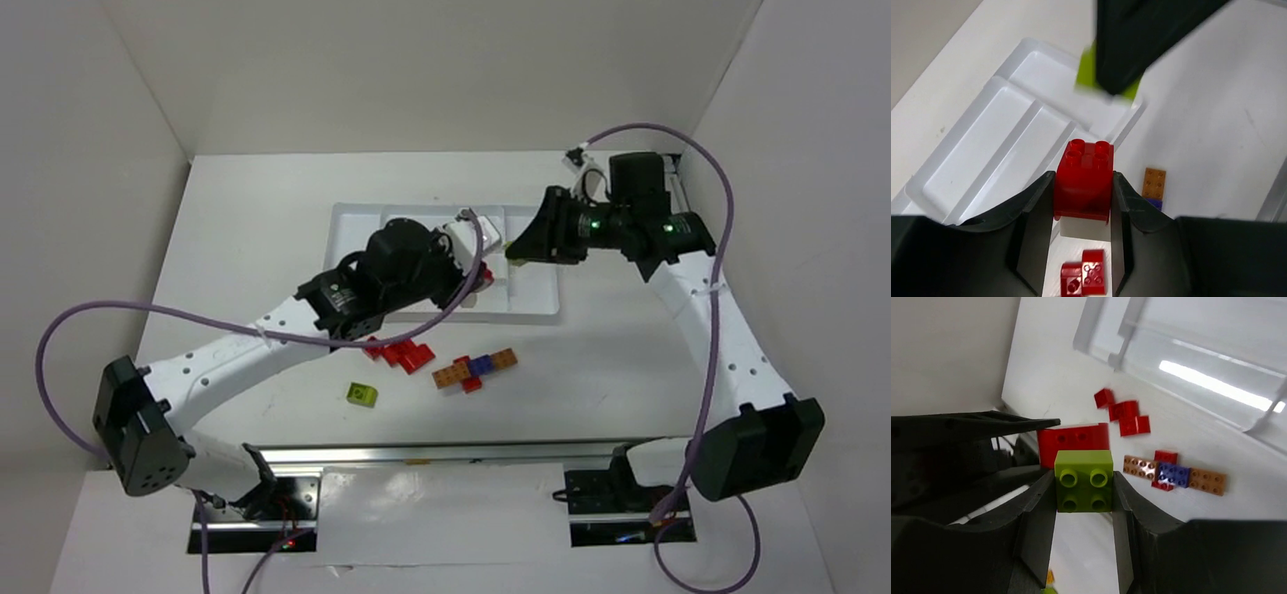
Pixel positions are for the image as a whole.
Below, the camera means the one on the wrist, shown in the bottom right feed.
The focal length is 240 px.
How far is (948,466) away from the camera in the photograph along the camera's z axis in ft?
0.622

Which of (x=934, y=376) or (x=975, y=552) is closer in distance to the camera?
(x=975, y=552)

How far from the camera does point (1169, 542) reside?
0.044 m

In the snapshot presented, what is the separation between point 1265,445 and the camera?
0.310 metres

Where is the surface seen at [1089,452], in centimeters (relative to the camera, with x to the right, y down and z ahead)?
(-0.3, 0.5, 14.3)

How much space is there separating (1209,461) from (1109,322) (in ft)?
1.065

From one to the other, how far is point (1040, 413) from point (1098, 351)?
25.1cm

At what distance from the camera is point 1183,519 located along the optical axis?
1.291 ft

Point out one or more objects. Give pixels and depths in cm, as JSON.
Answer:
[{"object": "lime brick", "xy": [1083, 490], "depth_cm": 13.4}]

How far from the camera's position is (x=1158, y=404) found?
415 millimetres

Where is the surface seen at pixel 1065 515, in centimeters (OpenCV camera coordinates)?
(-7.1, 17.9, 60.2)

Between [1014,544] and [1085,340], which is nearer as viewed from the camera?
[1014,544]

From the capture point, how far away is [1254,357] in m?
0.312

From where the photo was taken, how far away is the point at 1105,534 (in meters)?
0.509

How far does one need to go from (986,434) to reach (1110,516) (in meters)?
0.371

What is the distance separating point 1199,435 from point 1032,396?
0.479 meters

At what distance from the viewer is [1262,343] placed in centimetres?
30.5

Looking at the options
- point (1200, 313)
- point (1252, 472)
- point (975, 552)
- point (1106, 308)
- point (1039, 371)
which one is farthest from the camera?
point (1039, 371)
